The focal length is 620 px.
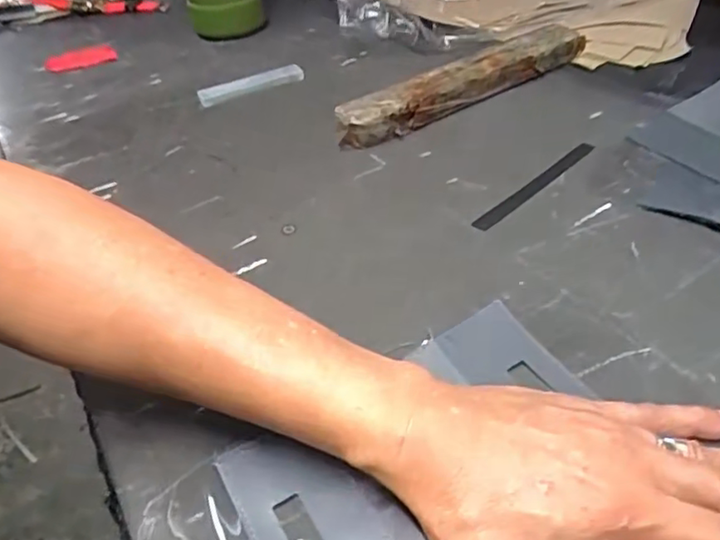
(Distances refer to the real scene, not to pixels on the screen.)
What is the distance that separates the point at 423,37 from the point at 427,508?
1.936 feet

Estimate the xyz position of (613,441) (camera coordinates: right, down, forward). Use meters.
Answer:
(0.102, 0.069, 0.241)

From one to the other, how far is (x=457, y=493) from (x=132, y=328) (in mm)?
150

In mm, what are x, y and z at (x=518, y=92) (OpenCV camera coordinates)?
(155, -173, 590)

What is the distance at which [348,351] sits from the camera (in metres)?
0.278

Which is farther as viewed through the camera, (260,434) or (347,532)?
(260,434)

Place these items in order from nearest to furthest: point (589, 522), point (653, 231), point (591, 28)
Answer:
1. point (589, 522)
2. point (653, 231)
3. point (591, 28)

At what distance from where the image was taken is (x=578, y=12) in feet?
2.462

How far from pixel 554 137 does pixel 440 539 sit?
366mm

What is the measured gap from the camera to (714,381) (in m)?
0.303

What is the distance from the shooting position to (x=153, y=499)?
296mm

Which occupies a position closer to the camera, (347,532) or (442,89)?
(347,532)

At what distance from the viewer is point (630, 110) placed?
20.94 inches

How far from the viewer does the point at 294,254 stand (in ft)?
1.495

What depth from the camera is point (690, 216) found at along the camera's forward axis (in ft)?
1.321

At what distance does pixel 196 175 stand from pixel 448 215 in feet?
0.741

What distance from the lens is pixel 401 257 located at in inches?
17.13

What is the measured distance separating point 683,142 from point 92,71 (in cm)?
69.1

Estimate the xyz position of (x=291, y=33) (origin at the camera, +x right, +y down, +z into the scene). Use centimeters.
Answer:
(-9.3, -32.5, 85.6)

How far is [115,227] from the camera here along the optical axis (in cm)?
29.6

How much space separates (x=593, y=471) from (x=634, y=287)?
166 millimetres

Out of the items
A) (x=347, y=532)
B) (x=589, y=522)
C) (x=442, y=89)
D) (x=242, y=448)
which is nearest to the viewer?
(x=589, y=522)

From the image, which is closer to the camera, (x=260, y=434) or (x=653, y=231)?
(x=260, y=434)
